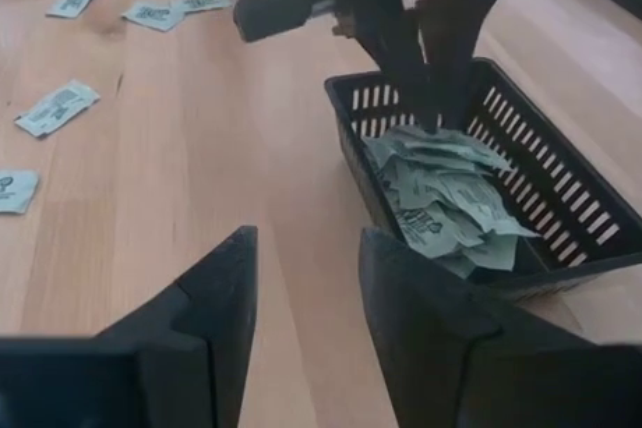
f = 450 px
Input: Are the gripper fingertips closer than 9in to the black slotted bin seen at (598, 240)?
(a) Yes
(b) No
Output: a
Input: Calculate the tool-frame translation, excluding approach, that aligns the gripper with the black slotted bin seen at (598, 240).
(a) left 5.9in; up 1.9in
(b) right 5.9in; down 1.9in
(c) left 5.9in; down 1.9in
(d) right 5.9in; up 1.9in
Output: b
